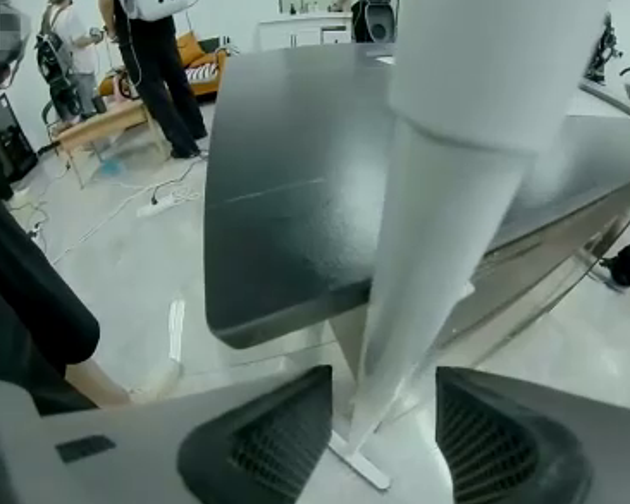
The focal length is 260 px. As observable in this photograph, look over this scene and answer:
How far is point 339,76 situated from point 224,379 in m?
0.879

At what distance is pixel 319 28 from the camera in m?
2.221

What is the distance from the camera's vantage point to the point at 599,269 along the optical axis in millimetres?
766

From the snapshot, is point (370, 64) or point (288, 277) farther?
point (370, 64)

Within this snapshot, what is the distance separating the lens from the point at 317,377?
4.07 inches

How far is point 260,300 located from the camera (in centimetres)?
6.9

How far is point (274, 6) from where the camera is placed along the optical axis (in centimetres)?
233.5

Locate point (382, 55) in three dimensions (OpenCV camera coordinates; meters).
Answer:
(0.081, -0.275, 0.301)

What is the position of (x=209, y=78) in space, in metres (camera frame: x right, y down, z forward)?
(-1.135, -1.688, 2.329)

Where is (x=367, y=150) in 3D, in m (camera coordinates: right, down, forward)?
(0.023, -0.047, 0.114)

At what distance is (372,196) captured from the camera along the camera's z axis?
0.298 feet

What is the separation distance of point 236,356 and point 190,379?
0.175 metres

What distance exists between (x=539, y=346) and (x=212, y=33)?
152.07 inches

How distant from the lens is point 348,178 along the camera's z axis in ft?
0.330

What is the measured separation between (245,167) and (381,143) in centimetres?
6.5

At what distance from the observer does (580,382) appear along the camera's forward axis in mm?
536

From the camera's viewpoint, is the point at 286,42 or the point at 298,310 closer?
the point at 298,310

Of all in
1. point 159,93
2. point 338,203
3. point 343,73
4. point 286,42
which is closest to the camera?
point 338,203

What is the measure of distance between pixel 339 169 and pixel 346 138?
0.030 meters

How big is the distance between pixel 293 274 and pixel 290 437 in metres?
0.064

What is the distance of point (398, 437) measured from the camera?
1.906 feet

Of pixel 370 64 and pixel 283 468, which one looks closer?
pixel 283 468

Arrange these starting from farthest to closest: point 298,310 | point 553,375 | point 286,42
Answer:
point 286,42, point 553,375, point 298,310
